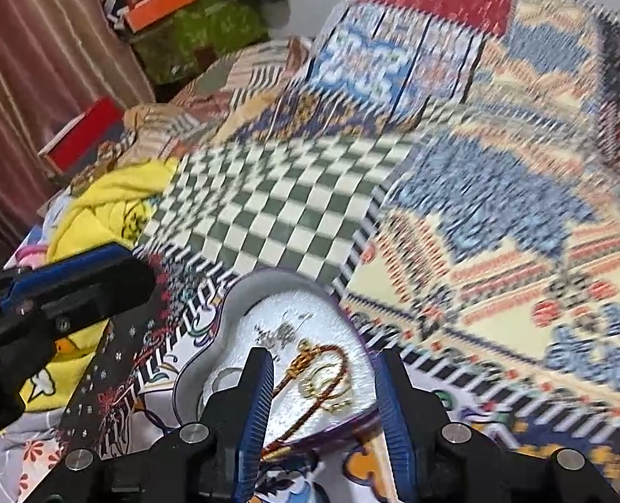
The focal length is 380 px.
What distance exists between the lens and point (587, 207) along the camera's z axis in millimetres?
193

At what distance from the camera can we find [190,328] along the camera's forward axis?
0.238 metres

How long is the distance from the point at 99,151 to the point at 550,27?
99.3cm

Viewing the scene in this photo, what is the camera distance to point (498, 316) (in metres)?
0.167

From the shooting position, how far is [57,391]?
383 mm

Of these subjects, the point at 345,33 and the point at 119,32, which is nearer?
the point at 345,33

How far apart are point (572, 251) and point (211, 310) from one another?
218 millimetres

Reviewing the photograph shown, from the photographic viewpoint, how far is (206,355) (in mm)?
190

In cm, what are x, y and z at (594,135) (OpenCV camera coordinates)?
(32.5, -13.8, 34.0)

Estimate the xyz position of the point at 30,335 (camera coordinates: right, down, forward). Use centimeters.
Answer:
(-8.4, 2.4, 9.1)

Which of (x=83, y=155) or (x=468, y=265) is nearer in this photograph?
(x=468, y=265)

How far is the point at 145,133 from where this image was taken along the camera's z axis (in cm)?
82.5

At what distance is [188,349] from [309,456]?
0.336 ft

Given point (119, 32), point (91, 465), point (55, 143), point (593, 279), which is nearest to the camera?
point (91, 465)

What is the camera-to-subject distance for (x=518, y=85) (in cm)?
39.9

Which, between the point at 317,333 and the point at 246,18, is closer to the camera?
the point at 317,333

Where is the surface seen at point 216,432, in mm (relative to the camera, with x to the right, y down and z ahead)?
(-22, 41, 79)

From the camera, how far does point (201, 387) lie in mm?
187

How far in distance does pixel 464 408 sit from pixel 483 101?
38.1 centimetres

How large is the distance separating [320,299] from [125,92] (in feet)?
5.850

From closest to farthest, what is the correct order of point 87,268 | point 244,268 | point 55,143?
point 87,268, point 244,268, point 55,143

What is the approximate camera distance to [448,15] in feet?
1.541

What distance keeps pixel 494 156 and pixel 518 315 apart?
136 mm
